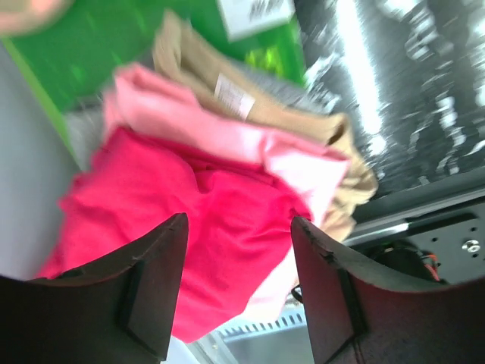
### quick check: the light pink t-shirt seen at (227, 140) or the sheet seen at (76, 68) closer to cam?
light pink t-shirt

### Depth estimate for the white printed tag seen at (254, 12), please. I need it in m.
0.229

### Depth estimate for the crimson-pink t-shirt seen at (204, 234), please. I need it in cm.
23.6

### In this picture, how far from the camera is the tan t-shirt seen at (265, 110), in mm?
219

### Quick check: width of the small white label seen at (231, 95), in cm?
1.7

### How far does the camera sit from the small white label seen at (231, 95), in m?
0.213

